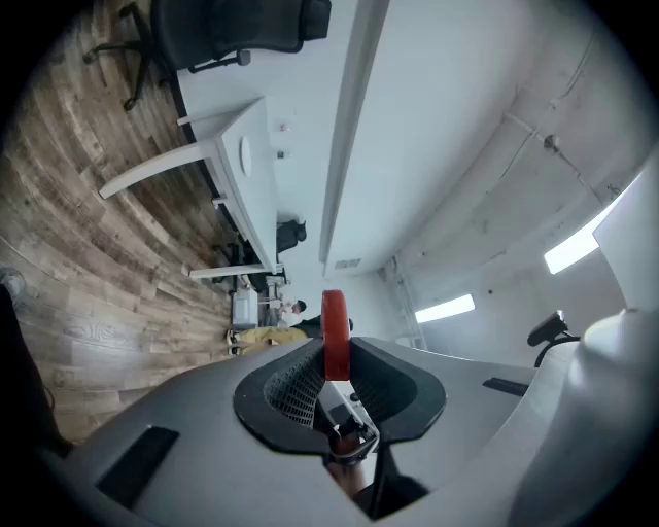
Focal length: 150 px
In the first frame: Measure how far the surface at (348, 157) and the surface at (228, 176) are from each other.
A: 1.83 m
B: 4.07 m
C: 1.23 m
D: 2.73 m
C

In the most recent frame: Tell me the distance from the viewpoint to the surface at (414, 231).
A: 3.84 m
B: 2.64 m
B

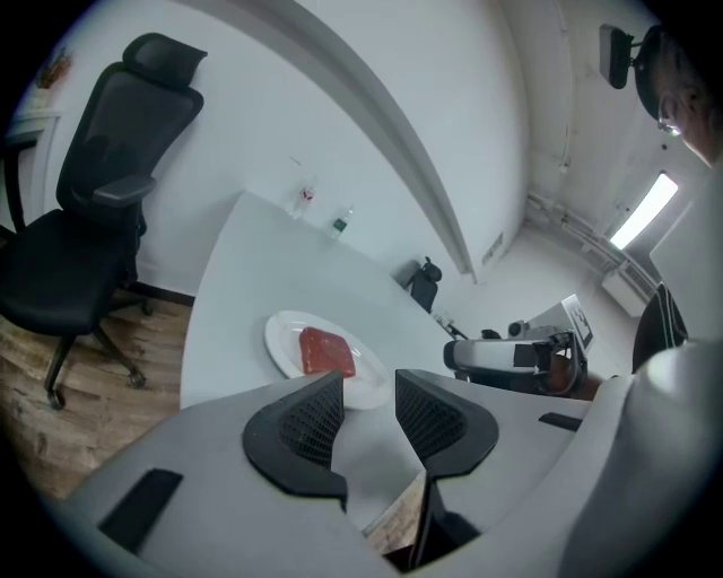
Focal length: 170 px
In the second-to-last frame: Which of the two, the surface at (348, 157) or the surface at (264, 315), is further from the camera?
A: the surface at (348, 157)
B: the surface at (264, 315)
B

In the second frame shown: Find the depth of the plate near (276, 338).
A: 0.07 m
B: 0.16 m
B

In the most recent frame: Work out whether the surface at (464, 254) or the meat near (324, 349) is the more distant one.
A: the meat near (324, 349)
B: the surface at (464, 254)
B

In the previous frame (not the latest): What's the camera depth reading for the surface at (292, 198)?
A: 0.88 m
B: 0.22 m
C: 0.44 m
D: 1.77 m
D

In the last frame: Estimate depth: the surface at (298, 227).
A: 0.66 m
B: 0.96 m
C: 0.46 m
A

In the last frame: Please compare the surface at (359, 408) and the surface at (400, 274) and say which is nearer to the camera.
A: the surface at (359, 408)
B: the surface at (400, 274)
A

